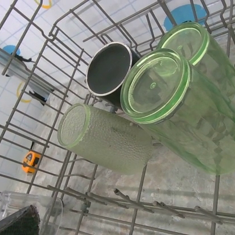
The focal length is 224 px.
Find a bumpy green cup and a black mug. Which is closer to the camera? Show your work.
Bumpy green cup: at (104, 139), depth ≈ 26.5 cm
Black mug: at (108, 69), depth ≈ 30.2 cm
Depths: 26.5 < 30.2
Closer: bumpy green cup
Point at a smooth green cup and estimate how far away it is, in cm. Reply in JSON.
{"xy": [184, 108], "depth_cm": 15.7}
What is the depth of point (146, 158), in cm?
31.8
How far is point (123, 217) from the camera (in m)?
0.350
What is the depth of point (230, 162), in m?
0.226
